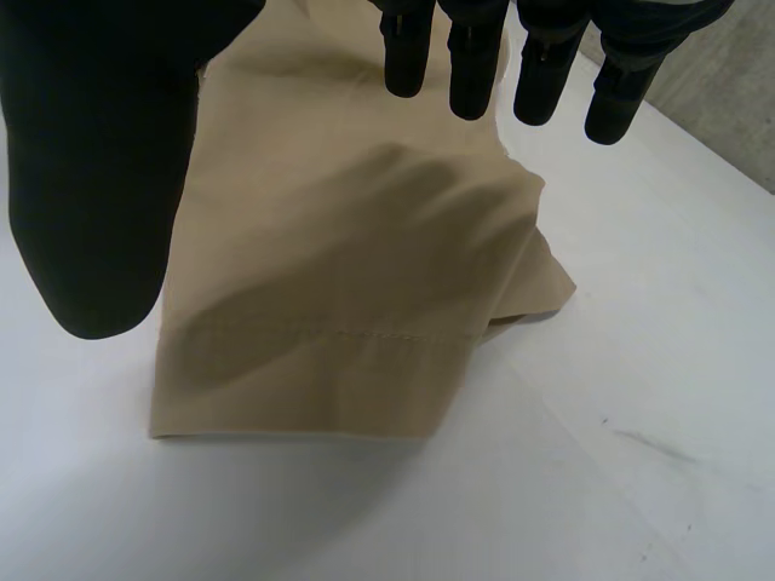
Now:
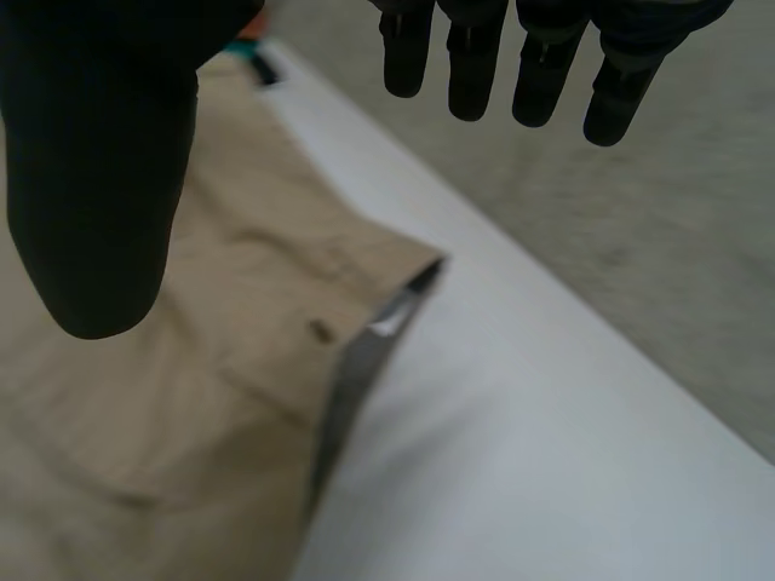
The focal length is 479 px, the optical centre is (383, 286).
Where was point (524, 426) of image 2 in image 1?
out of view
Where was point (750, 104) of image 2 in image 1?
out of view
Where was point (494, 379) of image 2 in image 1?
[766, 320]
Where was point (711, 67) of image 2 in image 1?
out of view
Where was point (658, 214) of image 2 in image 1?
out of view
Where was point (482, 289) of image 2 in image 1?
[713, 213]
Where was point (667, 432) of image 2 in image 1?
out of view
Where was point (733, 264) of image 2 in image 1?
out of view
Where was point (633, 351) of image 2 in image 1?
out of view
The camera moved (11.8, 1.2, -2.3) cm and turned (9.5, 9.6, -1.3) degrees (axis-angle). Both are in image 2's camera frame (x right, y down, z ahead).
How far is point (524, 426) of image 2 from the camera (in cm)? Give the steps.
Same point in image 1: out of view, so can't triangulate
Depth by eye ~ 35.8 cm
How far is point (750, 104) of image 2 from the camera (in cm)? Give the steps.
Same point in image 1: out of view, so can't triangulate
Depth by eye ~ 49.8 cm
